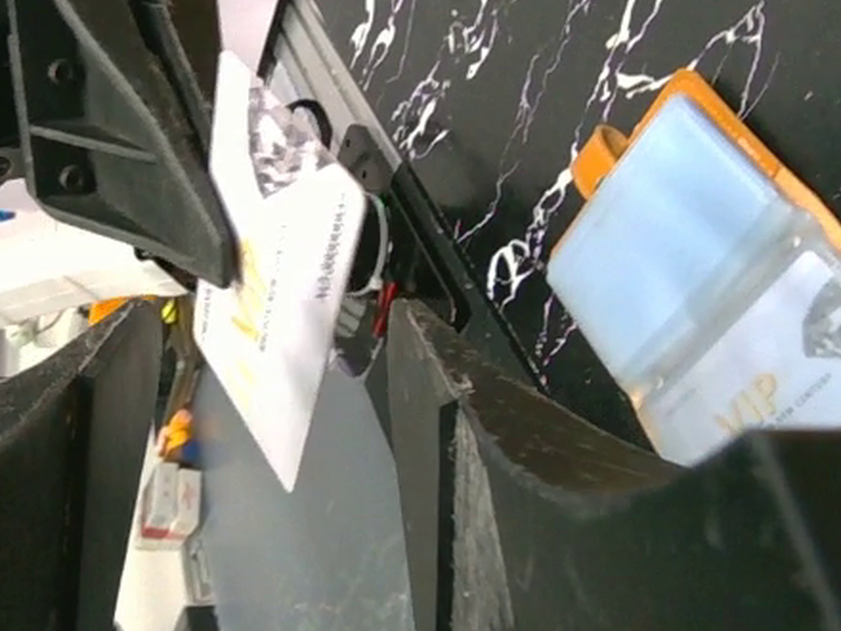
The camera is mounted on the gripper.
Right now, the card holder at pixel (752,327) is 0.187 m from the gripper tips.
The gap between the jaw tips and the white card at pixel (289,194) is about 0.023 m.
